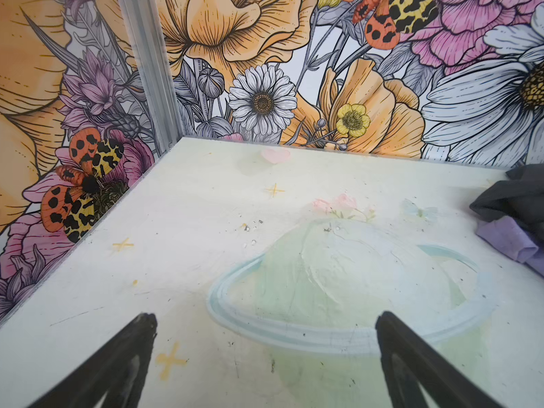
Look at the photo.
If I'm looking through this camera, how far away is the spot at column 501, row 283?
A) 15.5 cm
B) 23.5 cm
B)
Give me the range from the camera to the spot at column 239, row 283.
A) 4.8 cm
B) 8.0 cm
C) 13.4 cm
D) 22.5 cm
D)
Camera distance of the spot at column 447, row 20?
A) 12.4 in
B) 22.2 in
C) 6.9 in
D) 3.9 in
A)
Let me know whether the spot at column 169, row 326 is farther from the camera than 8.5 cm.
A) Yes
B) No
A)
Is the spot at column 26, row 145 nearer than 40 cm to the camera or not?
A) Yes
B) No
A)
